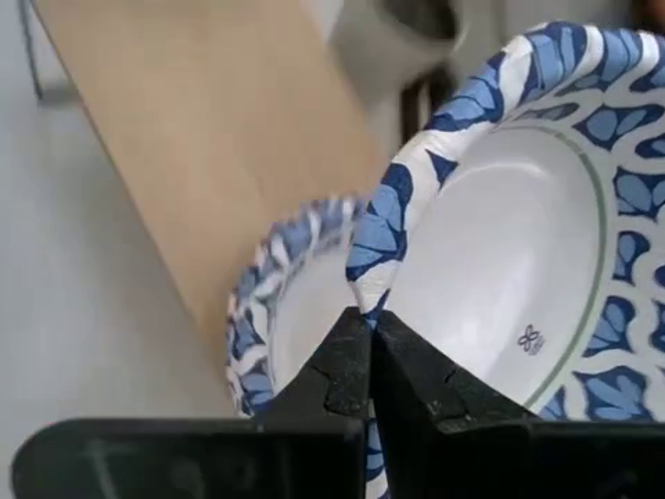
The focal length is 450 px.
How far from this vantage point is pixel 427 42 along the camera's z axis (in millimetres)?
510

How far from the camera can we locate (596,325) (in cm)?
18.9

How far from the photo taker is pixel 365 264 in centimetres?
10.3

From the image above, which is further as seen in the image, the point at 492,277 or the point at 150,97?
the point at 150,97

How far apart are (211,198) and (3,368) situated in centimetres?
22.0

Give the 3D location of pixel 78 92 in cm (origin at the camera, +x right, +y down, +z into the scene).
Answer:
(-15.9, -9.9, 27.5)

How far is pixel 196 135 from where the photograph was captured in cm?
30.5

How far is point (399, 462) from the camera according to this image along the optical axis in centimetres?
7.6

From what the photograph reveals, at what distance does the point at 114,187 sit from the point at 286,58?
0.202 m

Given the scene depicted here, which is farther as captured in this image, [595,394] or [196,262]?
[196,262]

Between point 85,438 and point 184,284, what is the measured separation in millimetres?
249

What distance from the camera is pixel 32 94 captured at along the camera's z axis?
406 millimetres

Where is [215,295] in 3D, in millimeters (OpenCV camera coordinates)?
(-74, 29, 280)

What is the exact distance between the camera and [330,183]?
13.64 inches

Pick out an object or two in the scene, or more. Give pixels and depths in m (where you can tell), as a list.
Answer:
- held bowl [543,236]: 0.186 m
- shelved bowl [287,312]

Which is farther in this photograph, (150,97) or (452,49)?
(452,49)

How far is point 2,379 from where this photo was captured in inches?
13.23

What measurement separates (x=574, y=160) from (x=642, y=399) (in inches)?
3.88
